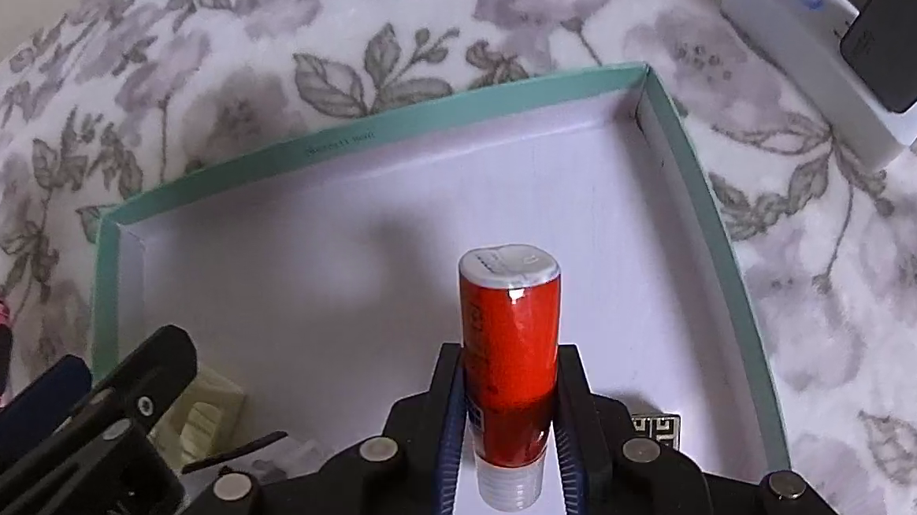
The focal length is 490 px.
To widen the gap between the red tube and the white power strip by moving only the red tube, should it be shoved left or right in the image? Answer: left
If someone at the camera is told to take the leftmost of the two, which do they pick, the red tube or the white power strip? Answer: the red tube
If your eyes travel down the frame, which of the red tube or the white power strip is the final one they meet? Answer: the red tube
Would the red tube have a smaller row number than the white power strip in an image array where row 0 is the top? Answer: no
